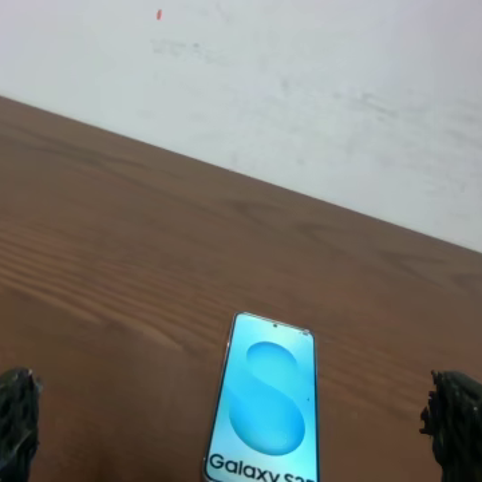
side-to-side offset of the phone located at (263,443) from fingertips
right: 1.9 centimeters

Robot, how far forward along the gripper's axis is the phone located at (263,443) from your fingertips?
11.2 centimeters

